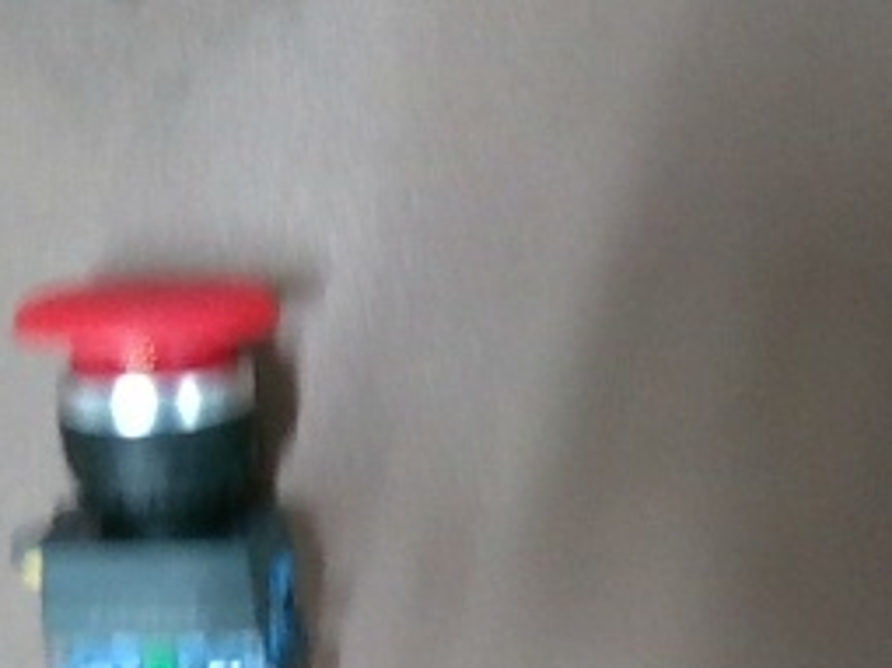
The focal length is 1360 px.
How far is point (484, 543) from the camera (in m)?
0.235
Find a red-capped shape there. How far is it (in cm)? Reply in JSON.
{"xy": [127, 327], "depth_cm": 19.6}
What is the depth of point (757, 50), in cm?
22.2
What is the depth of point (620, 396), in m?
0.231
